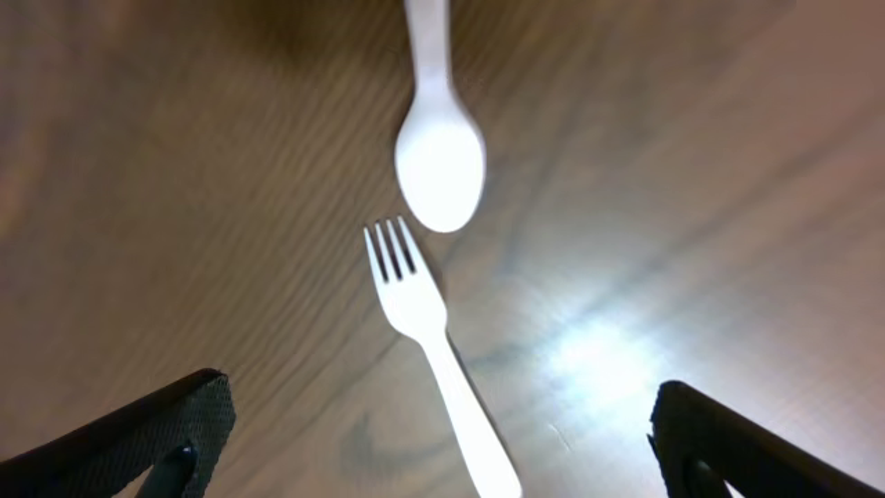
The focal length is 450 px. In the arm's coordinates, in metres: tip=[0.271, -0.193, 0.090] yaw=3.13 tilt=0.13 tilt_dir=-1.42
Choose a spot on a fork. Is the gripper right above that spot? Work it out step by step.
Fork: at (412, 305)
Spot straight below the gripper: (444, 259)
Offset right in the image ≈ -0.014 m
Offset up in the image ≈ -0.018 m
Image right, in the arm's axes = (cos(yaw), sin(yaw)) = (cos(3.13), sin(3.13)) = (-1.000, 0.012)
Image up, in the arm's axes = (-sin(yaw), cos(yaw)) = (-0.012, -1.000)
Move = offset right × image right + offset up × image up = -0.014 × (-1.000, 0.012) + (-0.018) × (-0.012, -1.000) = (0.014, 0.018) m
Target = tip + move = (0.271, -0.193) + (0.014, 0.018) = (0.285, -0.175) m
Length of the move = √(0.014² + 0.018²) = 0.023 m
Lined up (within 0.02 m)? 0.023 ≥ 0.02, so no
